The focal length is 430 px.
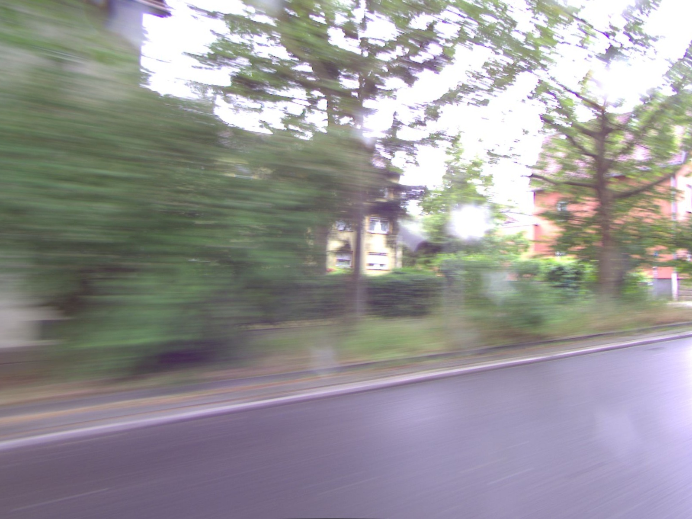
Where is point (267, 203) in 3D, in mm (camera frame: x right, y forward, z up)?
(-902, 4828, 619)

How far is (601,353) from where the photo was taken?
740 cm

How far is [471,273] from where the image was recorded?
7906mm

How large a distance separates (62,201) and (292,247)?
2394mm

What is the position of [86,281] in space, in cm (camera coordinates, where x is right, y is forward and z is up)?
(-318, 512, -26)

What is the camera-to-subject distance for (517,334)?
7.68 meters

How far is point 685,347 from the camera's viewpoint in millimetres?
7997

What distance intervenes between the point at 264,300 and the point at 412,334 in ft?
10.3

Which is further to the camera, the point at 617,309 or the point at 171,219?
the point at 617,309

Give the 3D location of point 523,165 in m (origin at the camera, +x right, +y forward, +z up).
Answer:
(5.54, 13.51, 2.82)

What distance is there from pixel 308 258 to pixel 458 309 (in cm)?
334

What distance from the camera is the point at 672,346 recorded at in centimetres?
824

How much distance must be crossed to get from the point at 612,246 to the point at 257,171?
454 inches

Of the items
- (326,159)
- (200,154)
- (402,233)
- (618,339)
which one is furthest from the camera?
(402,233)

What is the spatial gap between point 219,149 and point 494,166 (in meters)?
11.2

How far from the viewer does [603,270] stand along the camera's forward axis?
37.9 ft

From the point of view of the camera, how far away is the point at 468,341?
22.5 ft

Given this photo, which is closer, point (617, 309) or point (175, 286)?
point (175, 286)

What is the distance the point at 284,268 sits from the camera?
17.1 ft

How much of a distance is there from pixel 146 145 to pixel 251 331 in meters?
2.40

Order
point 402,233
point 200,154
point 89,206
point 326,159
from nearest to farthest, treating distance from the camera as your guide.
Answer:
point 89,206
point 200,154
point 326,159
point 402,233

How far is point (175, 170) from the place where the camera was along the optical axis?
13.7 feet
